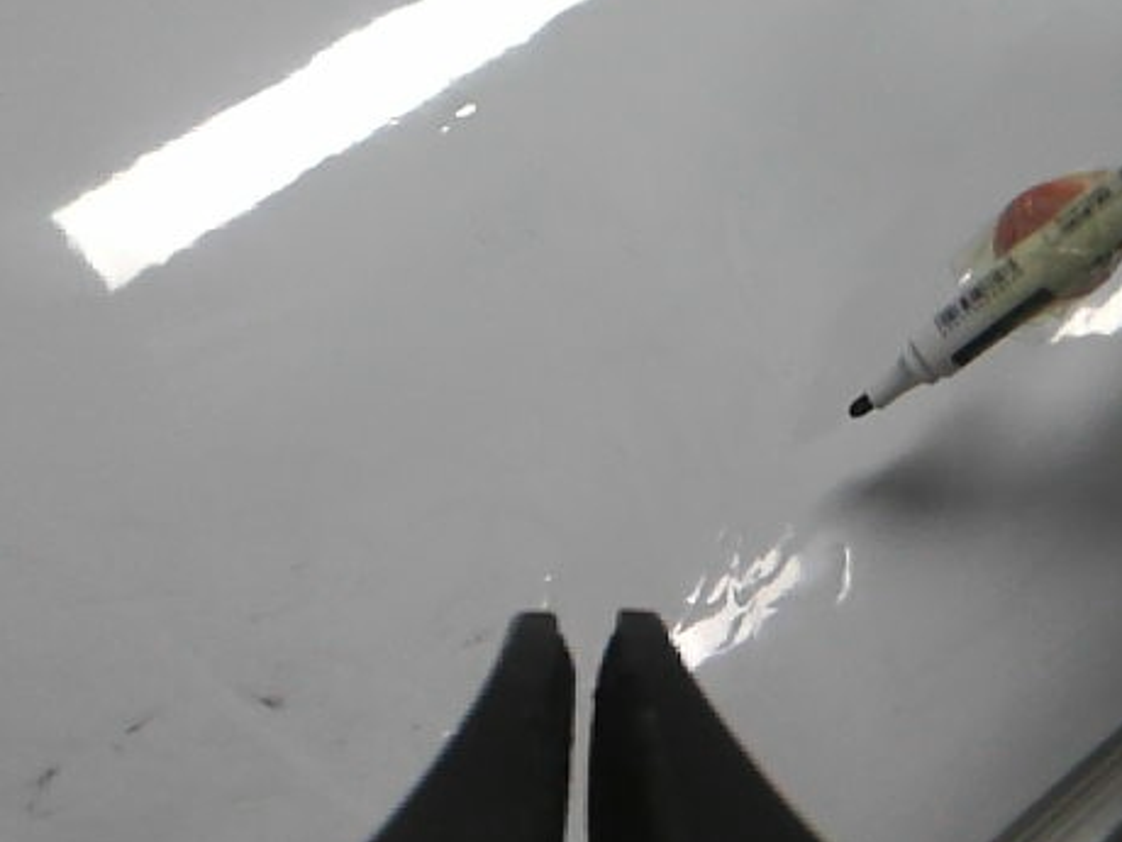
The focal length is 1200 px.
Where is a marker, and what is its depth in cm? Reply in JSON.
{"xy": [1062, 257], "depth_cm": 25.7}
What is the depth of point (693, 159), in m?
0.345
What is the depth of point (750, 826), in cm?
7.6
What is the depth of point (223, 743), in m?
0.277
